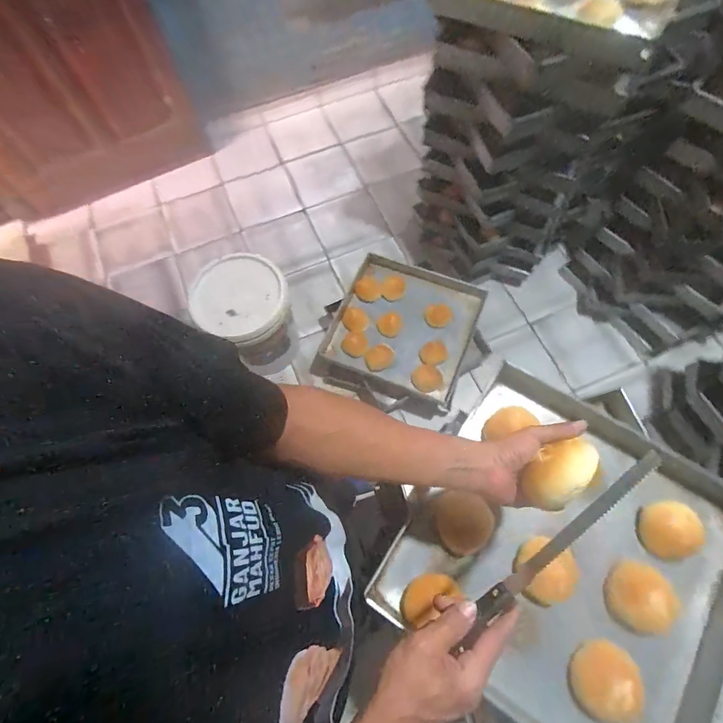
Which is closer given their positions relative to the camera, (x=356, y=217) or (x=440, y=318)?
(x=440, y=318)

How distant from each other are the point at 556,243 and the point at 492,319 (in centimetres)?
39.7

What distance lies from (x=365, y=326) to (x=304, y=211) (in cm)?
78.0

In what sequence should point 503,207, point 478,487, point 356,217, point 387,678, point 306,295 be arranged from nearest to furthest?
point 387,678 → point 478,487 → point 503,207 → point 306,295 → point 356,217

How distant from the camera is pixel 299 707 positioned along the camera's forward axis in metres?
0.319

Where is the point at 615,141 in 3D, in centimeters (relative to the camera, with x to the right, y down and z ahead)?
(76.7, -66.5, 125.5)

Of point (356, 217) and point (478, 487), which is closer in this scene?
point (478, 487)

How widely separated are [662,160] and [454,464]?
1.333m

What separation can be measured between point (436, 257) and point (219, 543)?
159.1 centimetres

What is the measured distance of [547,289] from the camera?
1709 millimetres

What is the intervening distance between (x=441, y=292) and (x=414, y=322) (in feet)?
0.532

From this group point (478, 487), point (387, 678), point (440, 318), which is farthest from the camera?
point (440, 318)

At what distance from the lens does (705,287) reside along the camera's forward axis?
1.356 metres

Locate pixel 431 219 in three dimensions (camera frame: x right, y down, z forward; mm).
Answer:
(274, -552, 1619)

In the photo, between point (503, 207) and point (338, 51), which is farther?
point (338, 51)

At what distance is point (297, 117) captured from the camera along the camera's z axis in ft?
6.978

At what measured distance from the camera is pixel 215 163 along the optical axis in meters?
1.996

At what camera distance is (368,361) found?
1.486 m

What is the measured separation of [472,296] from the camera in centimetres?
155.8

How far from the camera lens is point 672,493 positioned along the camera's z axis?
2.361 feet

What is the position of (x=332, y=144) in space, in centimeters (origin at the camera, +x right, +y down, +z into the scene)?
(-14.3, -106.9, 204.8)

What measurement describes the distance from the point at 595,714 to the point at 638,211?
142.3 cm

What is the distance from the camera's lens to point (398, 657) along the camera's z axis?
1.209ft
